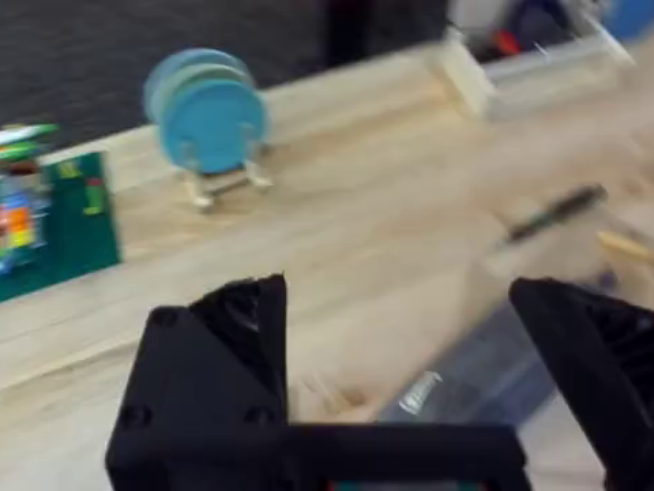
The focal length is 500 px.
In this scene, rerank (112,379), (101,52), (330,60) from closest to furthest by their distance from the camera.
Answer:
1. (112,379)
2. (330,60)
3. (101,52)

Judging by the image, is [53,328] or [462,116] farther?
[462,116]

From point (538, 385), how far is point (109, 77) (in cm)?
195.6

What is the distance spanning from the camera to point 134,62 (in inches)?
75.43

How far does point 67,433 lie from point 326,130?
42.5cm

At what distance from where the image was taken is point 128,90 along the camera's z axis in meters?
1.843

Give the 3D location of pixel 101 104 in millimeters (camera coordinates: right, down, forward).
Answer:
(-846, -530, 1805)

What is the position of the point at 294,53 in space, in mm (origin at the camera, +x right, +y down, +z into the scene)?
(-127, -747, 1941)

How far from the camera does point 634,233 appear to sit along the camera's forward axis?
543 mm

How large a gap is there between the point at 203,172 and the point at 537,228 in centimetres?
36.5

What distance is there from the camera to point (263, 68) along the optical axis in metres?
1.904

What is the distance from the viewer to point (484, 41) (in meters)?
0.640

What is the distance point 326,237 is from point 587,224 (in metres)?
0.276

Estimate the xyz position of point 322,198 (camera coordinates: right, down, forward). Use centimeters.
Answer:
(-0.6, -5.2, 55.7)

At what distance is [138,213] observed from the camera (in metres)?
0.539

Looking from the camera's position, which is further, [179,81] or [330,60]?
[330,60]

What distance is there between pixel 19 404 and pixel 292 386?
25.2 cm

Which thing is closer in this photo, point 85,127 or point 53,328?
point 53,328

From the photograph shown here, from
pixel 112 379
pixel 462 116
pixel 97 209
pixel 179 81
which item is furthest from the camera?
pixel 462 116

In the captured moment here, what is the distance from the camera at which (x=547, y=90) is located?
0.634 meters

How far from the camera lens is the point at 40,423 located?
1.398ft

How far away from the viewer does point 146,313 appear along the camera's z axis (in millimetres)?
482

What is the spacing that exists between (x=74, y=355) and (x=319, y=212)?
0.288 m
